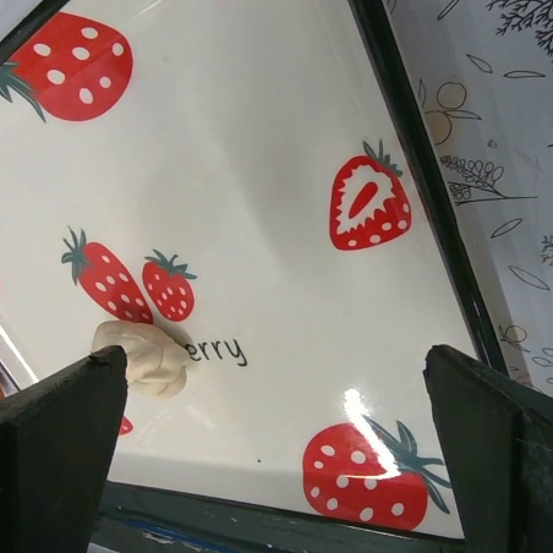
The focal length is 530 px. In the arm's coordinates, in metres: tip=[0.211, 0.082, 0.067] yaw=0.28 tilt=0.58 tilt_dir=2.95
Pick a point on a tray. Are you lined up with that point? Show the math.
Tray: pixel (171, 132)
Going straight down, the gripper lands at: (361, 253)
Offset right in the image ≈ -0.083 m
Offset up in the image ≈ 0.031 m
Image right, in the arm's axes = (cos(yaw), sin(yaw)) = (cos(0.28), sin(0.28)) = (0.961, 0.276)
Image up, in the arm's axes = (-sin(yaw), cos(yaw)) = (-0.276, 0.961)
Move = offset right · image right + offset up · image up = -0.083 · (0.961, 0.276) + 0.031 · (-0.276, 0.961) = (-0.088, 0.007) m
Goal = tip + move = (0.211, 0.082) + (-0.088, 0.007) = (0.123, 0.089) m
Length of the move = √((-0.088)² + 0.007²) = 0.088 m
Lined up (within 0.02 m)? 0.088 ≥ 0.02, so no
